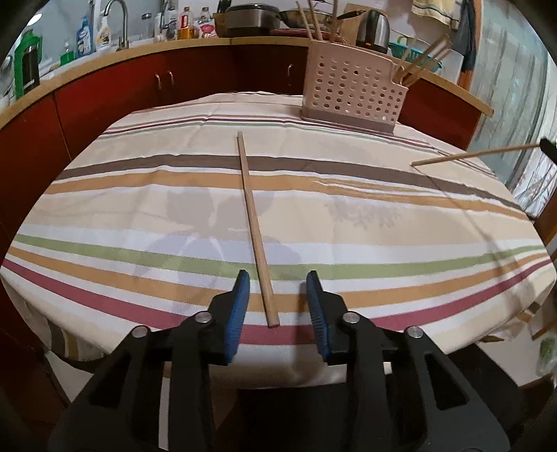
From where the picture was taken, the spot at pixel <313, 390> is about 3 in away.
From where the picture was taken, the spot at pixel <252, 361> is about 4 in away.
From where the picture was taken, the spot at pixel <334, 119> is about 13 in away.
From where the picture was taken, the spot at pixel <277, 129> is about 12 in away.
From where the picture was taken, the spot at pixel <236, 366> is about 4 in away.
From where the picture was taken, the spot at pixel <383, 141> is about 12 in away.
